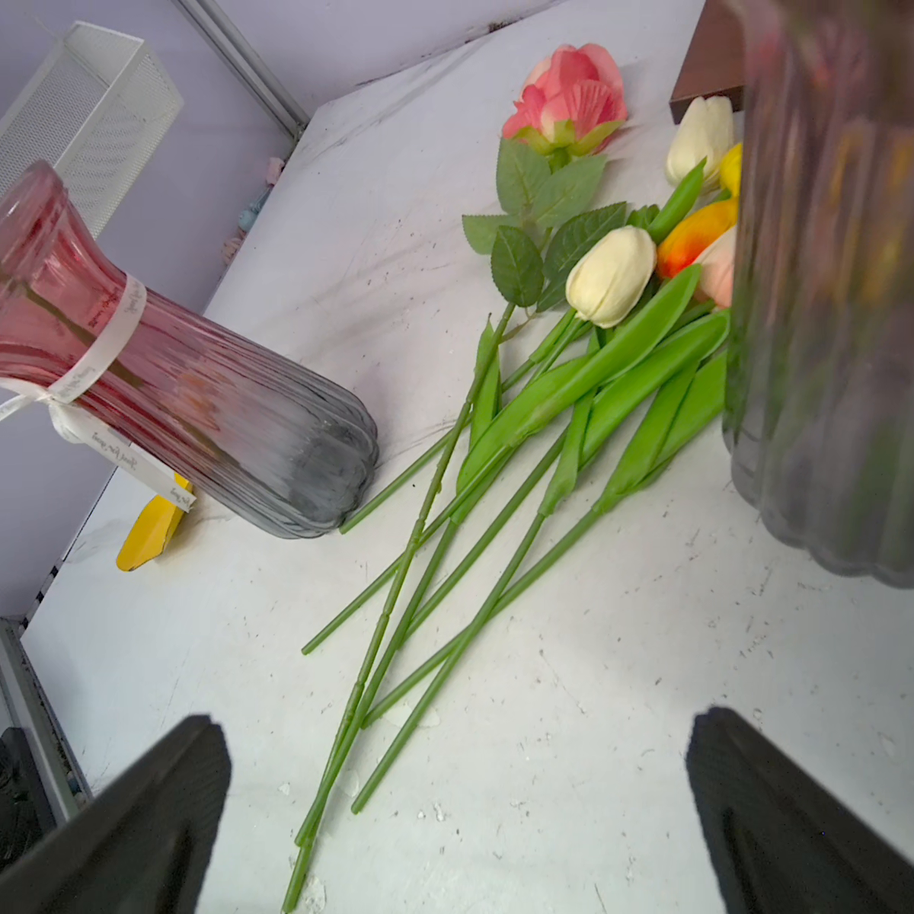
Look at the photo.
The stem at (493, 598) is on the left or the right of the end effector?
Answer: right
I need the approach-axis distance from the fingertips to the stem at (493, 598). Measure in m. Digits only.
Answer: 0.134
